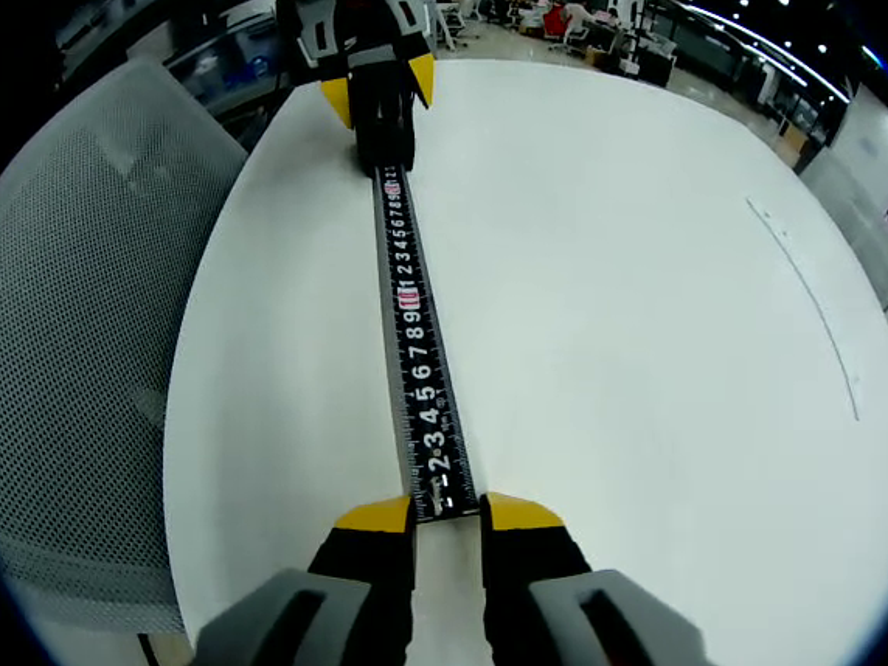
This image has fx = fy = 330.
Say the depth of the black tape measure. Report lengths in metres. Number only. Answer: 0.13
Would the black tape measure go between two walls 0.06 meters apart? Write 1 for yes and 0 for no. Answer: 1
